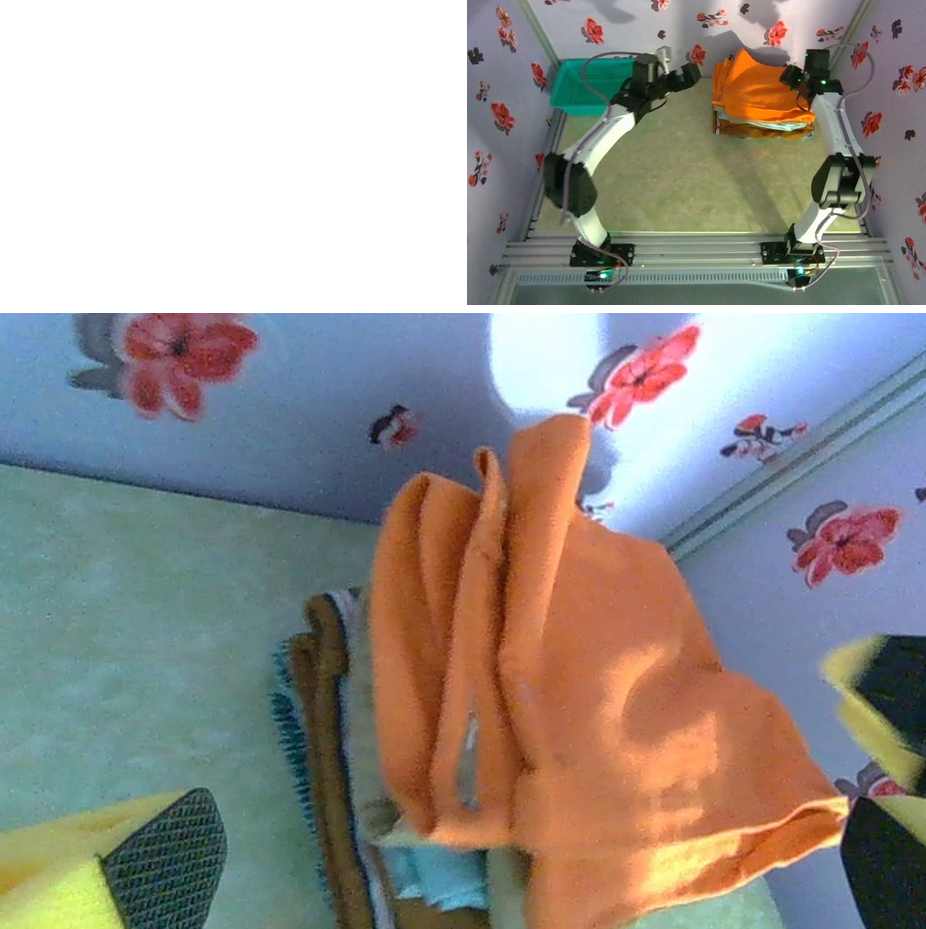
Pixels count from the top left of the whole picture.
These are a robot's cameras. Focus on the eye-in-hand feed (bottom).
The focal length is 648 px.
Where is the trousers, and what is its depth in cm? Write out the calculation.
Location: (609, 717)
Endpoints: (403, 486), (688, 902)
Size in pixels = √((688 − 403)² + (902 − 486)²) = 504 px
Actual size ≈ 27.9 cm
Distance = focal length × actual size / size in pixels = 648 × 27.9 / 504 = 35.9 cm
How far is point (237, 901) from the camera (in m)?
0.345
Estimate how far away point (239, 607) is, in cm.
43.5
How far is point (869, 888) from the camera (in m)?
0.088
